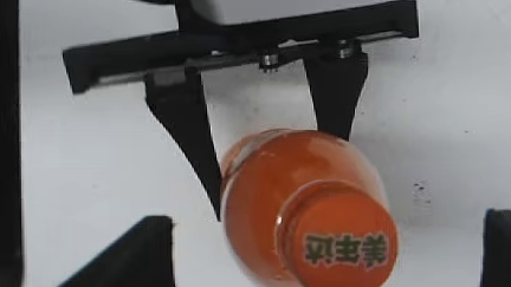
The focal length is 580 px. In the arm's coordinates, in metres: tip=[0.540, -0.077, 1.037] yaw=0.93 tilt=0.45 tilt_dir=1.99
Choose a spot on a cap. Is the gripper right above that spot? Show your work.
Cap: pixel (338, 242)
Spot straight below the gripper: (301, 230)
Error right in the image ≈ 0.009 m
Error up in the image ≈ -0.003 m
Image right, in the arm's axes = (cos(yaw), sin(yaw)) = (cos(0.93), sin(0.93)) = (0.598, 0.802)
Image up, in the arm's axes = (-sin(yaw), cos(yaw)) = (-0.802, 0.598)
Move = error right · image right + error up · image up = 0.009 · (0.598, 0.802) + (-0.003) · (-0.802, 0.598) = (0.008, 0.005) m
New position = tip + move = (0.540, -0.077) + (0.008, 0.005) = (0.548, -0.072) m
Length of the move = √(0.008² + 0.005²) = 0.009 m
Lined up (within 0.02 m)? 0.009 < 0.02, so yes
